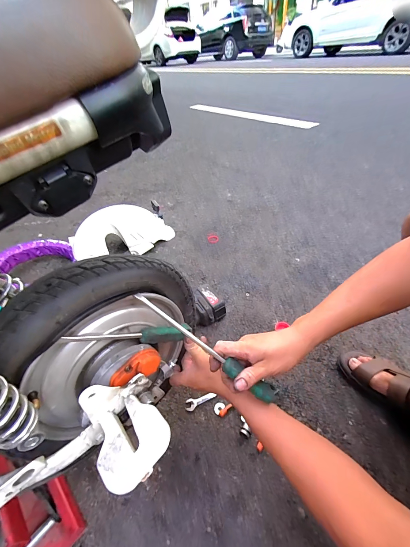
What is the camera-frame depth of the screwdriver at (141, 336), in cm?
38.2
